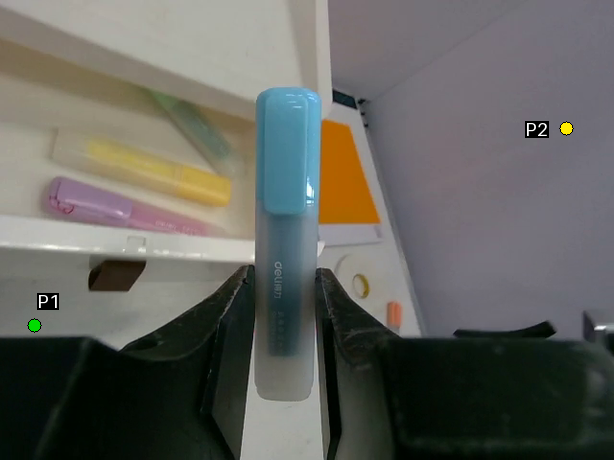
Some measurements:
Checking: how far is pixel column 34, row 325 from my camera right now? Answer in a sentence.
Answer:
The range from the camera to pixel column 34, row 325 is 13.1 inches.
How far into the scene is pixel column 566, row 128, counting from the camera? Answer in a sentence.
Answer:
In this image, the depth of pixel column 566, row 128 is roughly 24.0 inches.
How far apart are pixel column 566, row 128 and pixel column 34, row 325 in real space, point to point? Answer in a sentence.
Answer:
The segment joining pixel column 566, row 128 and pixel column 34, row 325 has a length of 30.4 inches.
